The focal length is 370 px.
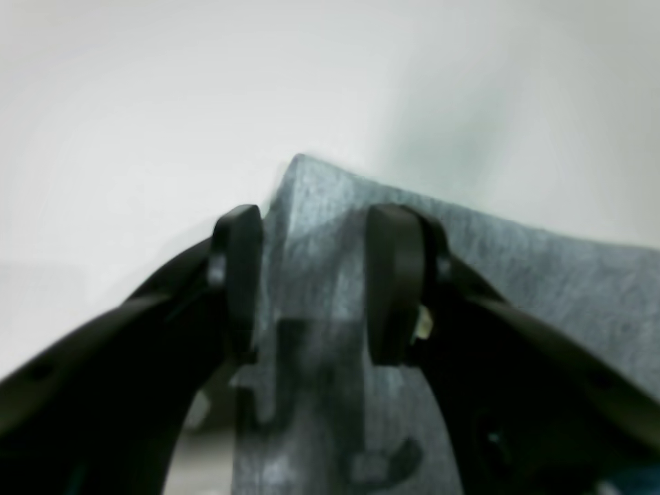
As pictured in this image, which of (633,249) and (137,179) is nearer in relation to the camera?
(137,179)

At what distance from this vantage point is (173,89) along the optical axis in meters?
0.119

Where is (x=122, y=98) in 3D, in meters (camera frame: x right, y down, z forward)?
(-0.064, -0.046, 0.115)

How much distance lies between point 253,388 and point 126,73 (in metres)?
0.107

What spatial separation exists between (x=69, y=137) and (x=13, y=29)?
3.5 centimetres

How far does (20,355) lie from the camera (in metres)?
0.108

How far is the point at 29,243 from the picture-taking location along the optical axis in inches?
4.27

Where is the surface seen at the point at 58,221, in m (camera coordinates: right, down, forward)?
(-0.081, -0.008, 0.110)

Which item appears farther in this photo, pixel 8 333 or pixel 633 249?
pixel 633 249

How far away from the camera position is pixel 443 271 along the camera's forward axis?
8.6 centimetres

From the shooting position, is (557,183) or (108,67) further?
(557,183)

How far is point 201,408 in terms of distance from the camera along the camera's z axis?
4.58 inches

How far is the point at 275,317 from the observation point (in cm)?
12.1

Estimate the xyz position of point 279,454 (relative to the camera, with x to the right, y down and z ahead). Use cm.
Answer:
(-1.6, 6.6, 11.9)

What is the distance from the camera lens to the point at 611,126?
166mm

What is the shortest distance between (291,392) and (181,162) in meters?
0.082

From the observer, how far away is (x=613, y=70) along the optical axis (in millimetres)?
166

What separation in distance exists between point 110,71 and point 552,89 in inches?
6.56

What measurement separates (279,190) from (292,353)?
0.054m

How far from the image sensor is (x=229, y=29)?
0.124 m
